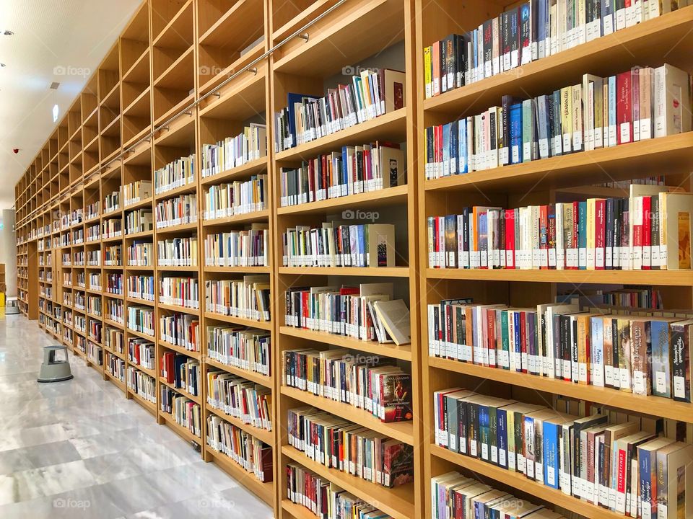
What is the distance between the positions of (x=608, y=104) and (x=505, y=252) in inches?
23.2

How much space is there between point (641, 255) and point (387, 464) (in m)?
1.55

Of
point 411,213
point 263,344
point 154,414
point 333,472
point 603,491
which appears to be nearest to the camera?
point 603,491

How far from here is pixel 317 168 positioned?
2.84 meters

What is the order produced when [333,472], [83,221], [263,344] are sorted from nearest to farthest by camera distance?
[333,472]
[263,344]
[83,221]

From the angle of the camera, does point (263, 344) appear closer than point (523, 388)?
No

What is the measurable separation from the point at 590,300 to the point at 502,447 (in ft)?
2.35

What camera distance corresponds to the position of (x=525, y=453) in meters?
1.79

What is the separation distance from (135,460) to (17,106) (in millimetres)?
6916

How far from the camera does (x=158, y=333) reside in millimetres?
5125

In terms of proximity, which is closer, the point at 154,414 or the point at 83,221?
the point at 154,414

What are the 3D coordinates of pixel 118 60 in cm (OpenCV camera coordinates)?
(-292, -255, 648)

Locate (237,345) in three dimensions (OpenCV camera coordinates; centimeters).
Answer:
(-80, 63, 370)

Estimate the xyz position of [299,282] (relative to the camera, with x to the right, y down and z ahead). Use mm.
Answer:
(-301, 147, 3281)

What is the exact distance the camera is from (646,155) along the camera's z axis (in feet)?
4.81

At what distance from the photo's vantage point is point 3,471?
12.6ft

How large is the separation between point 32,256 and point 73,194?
21.5 feet

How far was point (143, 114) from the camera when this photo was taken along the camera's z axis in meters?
6.14

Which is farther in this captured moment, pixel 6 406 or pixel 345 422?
pixel 6 406

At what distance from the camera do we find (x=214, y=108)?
395cm

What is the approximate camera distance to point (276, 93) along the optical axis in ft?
10.3

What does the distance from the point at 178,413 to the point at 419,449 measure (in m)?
3.16

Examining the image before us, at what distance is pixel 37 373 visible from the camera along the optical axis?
7355 mm
